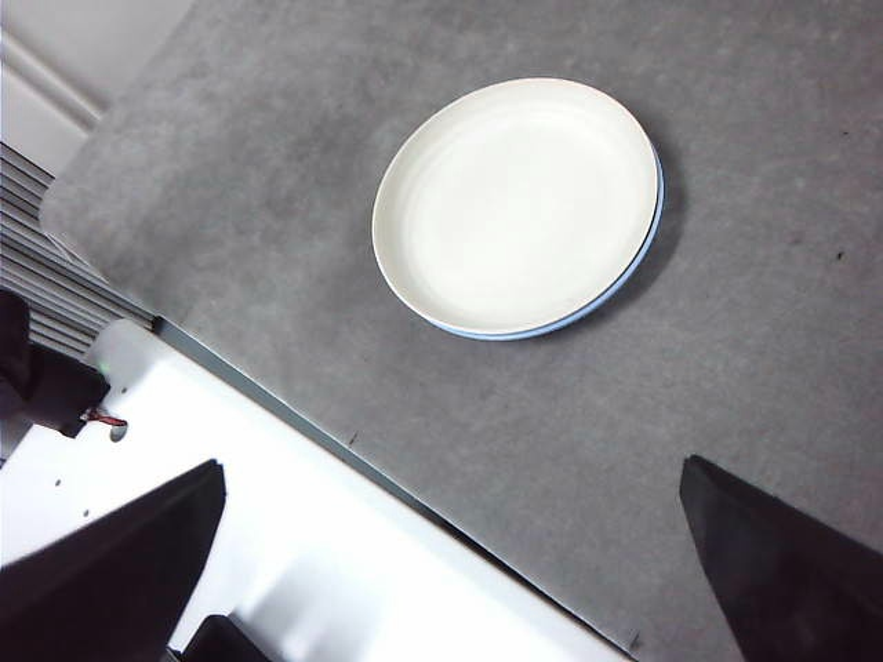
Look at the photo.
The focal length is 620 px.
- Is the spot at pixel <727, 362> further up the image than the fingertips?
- Yes.
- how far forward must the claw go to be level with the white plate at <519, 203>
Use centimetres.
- Looks like 35.4 centimetres.
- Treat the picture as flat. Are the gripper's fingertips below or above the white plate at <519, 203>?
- In the picture, the gripper's fingertips are below the white plate at <519, 203>.
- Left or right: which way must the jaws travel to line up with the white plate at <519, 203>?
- Pretty sure it's right.
